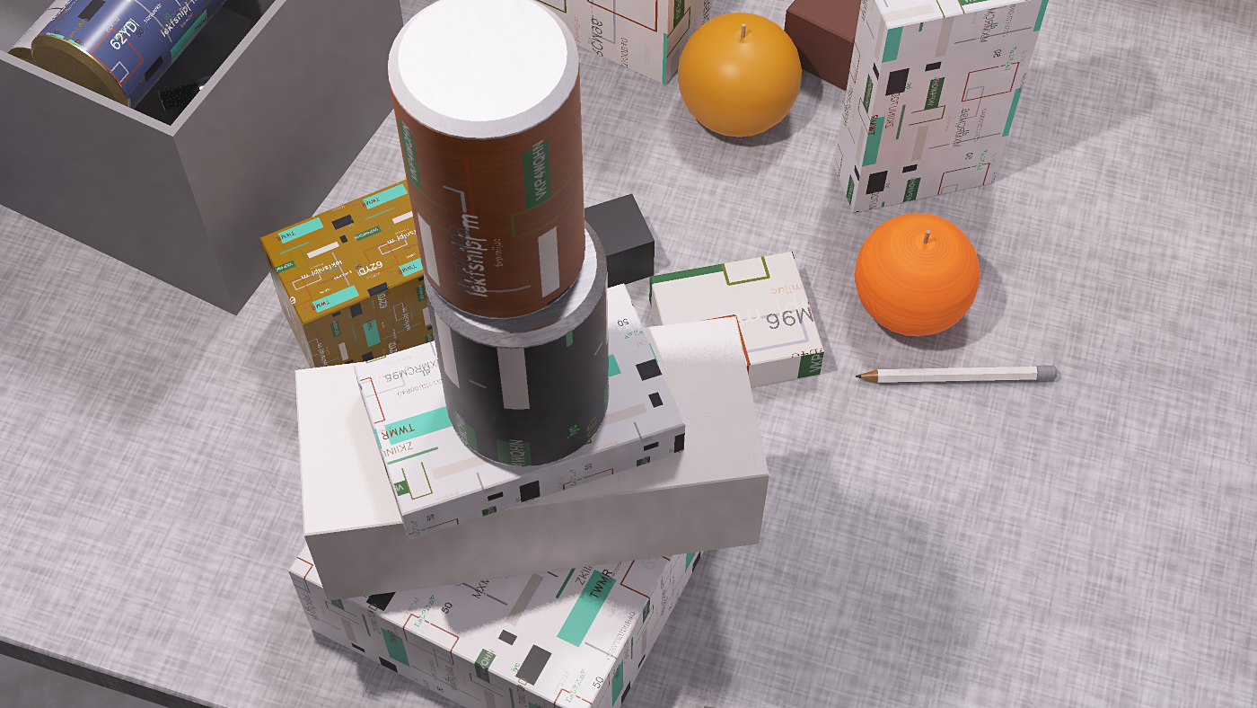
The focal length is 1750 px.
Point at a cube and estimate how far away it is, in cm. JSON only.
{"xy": [623, 239], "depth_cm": 102.0}
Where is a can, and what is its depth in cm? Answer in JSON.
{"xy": [492, 152], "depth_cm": 59.6}
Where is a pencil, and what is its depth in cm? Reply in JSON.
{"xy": [962, 374], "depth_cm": 100.6}
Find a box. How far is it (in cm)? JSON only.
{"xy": [757, 308], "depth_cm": 100.6}
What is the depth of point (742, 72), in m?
1.05
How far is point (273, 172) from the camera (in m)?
1.00
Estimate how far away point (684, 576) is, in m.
0.93
